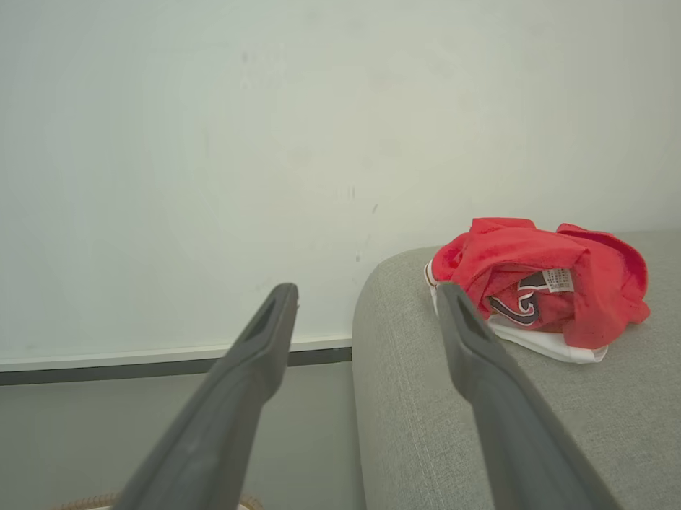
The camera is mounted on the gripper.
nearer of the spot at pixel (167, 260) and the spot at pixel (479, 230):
the spot at pixel (479, 230)
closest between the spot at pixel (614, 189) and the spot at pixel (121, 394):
the spot at pixel (614, 189)
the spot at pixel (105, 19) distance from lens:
52.1 cm
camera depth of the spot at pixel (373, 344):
39.9 cm
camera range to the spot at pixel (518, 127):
57.4 cm
